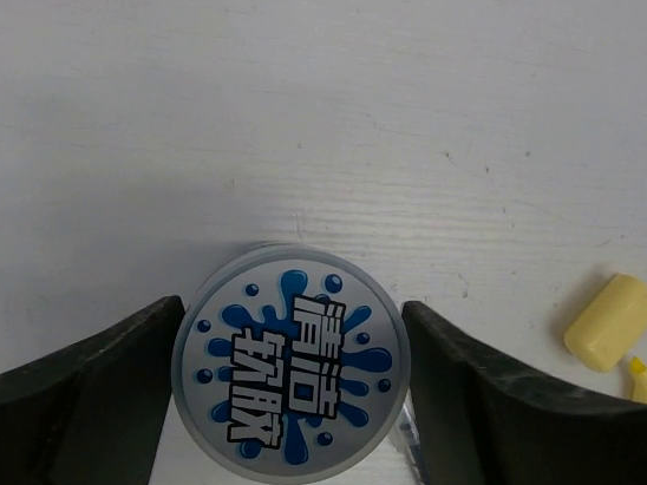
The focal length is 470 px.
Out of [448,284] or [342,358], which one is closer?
[342,358]

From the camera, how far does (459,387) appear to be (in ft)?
0.30

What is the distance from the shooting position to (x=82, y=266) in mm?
176

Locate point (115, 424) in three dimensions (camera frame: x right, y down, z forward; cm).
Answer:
(-4.5, 4.0, 9.7)

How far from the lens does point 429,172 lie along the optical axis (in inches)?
7.80

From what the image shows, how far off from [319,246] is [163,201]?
0.07m

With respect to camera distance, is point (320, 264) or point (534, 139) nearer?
point (320, 264)

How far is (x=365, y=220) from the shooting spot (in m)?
0.19

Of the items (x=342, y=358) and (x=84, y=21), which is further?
(x=84, y=21)

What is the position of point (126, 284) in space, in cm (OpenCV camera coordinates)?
(-7.7, 1.7, 17.9)

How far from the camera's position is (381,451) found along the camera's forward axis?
0.648ft

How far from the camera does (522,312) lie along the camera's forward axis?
0.676ft

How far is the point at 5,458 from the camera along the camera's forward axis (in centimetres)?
6.2

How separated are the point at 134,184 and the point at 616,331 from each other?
0.678 ft

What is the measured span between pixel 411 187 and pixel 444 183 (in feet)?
0.05

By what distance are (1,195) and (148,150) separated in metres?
0.06

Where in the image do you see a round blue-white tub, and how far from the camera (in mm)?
[287, 366], 120 mm

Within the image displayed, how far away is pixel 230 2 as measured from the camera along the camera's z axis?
18.4cm
